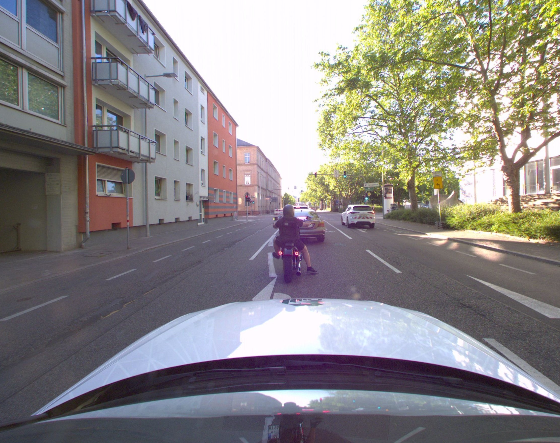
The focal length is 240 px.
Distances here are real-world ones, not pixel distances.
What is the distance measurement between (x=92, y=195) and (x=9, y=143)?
3.02 metres

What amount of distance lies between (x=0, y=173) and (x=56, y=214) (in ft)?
8.93

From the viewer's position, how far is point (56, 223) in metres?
9.58

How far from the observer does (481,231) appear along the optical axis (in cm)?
1133

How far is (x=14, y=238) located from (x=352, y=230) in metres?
15.1

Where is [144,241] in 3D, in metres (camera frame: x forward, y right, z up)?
(12.26, -6.34, -0.90)

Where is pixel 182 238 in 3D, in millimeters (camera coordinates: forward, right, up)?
(13615, -5128, -831)

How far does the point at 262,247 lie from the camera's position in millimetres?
9682

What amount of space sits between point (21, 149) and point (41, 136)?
0.98 meters

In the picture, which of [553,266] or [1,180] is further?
[1,180]

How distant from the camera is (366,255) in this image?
744cm

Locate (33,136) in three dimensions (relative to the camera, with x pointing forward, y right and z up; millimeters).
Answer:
(7499, -7043, 2435)

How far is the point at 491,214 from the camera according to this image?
12.0 m

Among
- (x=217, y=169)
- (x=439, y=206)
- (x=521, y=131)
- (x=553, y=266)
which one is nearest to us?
(x=553, y=266)

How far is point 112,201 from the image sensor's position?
11561 mm

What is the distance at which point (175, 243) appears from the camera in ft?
40.2

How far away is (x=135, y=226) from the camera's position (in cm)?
1346

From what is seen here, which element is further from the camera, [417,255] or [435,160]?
[435,160]

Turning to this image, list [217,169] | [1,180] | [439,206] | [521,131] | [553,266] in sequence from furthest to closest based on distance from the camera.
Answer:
[217,169] > [439,206] > [521,131] > [1,180] > [553,266]

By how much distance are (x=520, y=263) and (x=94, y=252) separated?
44.7 feet

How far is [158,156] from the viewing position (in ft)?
49.2

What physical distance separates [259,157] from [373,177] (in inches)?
935

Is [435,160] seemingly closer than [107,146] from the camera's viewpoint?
No
